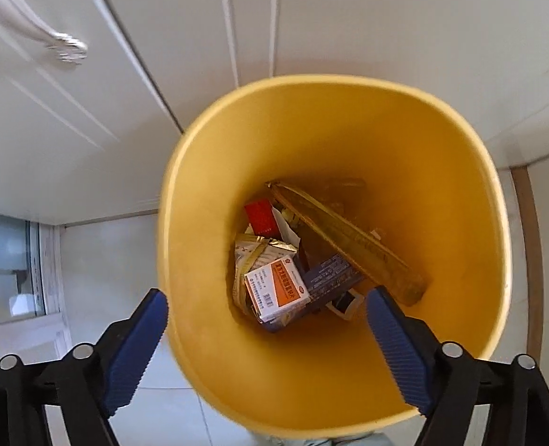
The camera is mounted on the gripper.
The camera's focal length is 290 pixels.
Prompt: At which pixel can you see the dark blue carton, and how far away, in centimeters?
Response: <332, 279>, 28.0 centimetres

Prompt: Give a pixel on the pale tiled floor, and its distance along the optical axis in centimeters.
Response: <112, 262>, 60.3 centimetres

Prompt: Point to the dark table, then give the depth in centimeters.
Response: I can't answer that: there isn't a dark table in the photo.

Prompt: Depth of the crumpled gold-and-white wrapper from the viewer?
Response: I'd say 31.5 centimetres.

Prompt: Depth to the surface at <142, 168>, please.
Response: About 32.1 centimetres.

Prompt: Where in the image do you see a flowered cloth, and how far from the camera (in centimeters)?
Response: I don't see a flowered cloth.

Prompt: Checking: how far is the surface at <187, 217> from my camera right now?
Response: It's 17.1 centimetres away.

